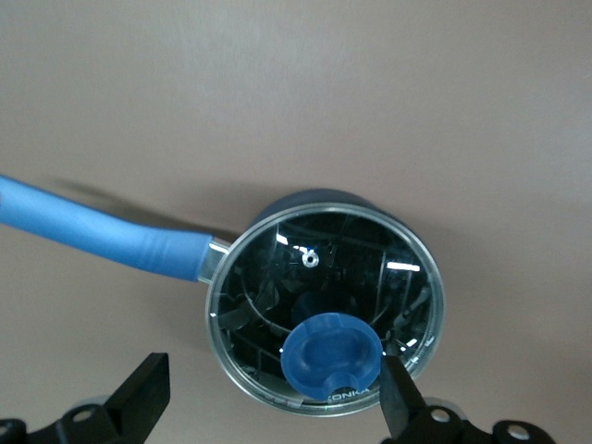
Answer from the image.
the handle at pixel [173, 253] depth value:
10 inches
Up or down in image to aim the gripper at the handle at pixel [173, 253]:
up
the handle at pixel [173, 253] left/right of gripper:
left
